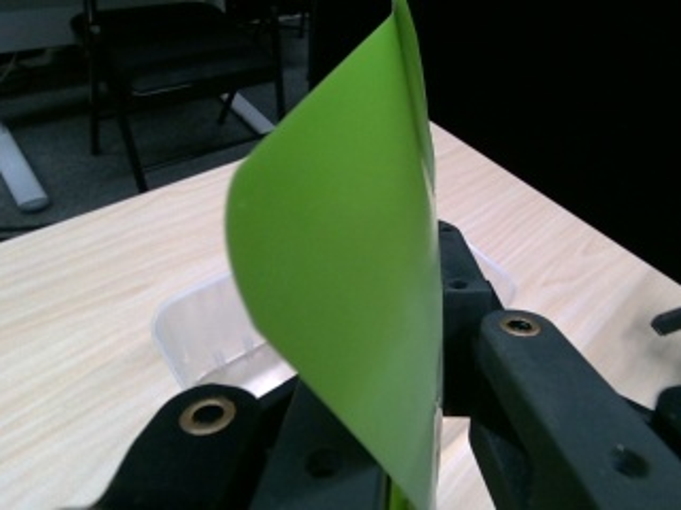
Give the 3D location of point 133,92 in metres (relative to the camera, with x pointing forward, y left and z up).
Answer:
(1.041, 0.447, 0.354)

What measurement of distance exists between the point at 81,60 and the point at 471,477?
2.119 metres

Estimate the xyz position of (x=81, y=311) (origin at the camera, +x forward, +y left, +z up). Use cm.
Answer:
(39.4, 20.9, -4.6)

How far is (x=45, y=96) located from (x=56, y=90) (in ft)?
0.167

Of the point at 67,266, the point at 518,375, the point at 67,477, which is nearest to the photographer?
the point at 518,375

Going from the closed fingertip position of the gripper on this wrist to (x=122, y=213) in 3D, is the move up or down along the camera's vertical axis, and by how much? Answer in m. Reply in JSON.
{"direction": "up", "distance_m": 0.043}

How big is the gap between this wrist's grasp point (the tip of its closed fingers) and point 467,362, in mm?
31

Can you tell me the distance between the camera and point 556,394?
5.8 centimetres

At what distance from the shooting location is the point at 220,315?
337 millimetres

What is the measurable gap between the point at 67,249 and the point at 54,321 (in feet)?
0.262

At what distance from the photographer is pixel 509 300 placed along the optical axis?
349 millimetres

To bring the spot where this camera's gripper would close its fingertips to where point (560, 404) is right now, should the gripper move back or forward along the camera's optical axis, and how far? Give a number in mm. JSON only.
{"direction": "back", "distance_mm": 54}

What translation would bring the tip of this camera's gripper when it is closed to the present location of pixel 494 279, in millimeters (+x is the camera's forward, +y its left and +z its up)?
(240, -100, -17)

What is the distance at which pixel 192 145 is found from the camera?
159.9cm

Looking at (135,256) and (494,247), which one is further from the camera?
(494,247)

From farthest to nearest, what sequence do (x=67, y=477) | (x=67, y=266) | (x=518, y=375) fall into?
1. (x=67, y=266)
2. (x=67, y=477)
3. (x=518, y=375)

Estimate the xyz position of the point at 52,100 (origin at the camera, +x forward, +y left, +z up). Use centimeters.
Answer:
(168.4, 99.4, 53.5)

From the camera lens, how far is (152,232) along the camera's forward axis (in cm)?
46.2

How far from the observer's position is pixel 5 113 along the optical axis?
5.259ft

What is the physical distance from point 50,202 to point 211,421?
1.516 meters

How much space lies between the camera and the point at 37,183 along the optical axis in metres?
1.348

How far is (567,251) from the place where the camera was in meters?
0.510

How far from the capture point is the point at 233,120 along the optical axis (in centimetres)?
172.7

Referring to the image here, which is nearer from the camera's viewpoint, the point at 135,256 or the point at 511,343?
the point at 511,343

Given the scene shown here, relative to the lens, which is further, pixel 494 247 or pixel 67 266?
pixel 494 247

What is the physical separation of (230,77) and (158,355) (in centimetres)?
92.1

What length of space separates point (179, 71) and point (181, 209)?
2.424ft
